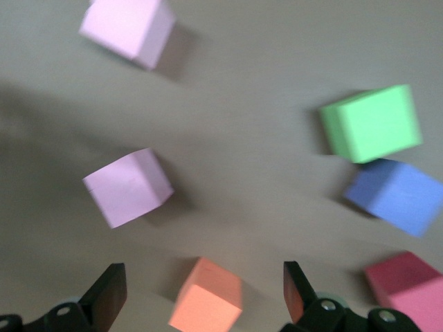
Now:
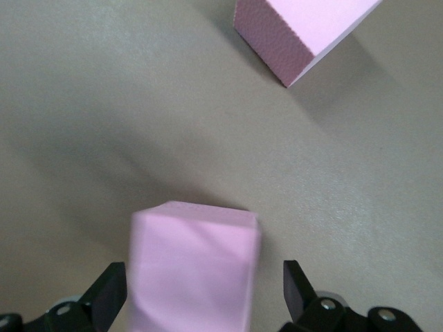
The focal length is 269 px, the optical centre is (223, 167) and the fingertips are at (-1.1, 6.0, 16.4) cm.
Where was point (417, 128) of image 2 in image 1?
[231, 59]
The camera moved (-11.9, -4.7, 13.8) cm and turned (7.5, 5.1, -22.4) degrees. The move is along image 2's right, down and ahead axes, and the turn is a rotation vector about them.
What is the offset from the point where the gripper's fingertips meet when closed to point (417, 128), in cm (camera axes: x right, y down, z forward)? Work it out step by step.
Same point in image 1: (231, 59)
Lens distortion: small
With the camera's turn undone = (231, 59) rotated by (-7.5, -5.1, 22.4) degrees = (240, 104)
Disparity in x = 240 - 417 = -177 px
Pixels from centre = 240 - 223 = 17 px
Depth = (focal length * move right - pixels from centre * move ahead) / disparity = (269 * (-11.9) - 17 * 13.8) / (-177) = (-3201.1 - 234.6) / (-177) = -3435.7 / (-177) = 19.4 cm
Right of the camera: about 14.2 cm
Down from the camera: about -2.8 cm
From the fingertips = (right, down, depth) - fingertips = (14.2, -2.8, 19.4) - (-1.1, 6.0, 16.4) = (15.3, -8.8, 3.0) cm
Would closing now pinch that exact spot? no
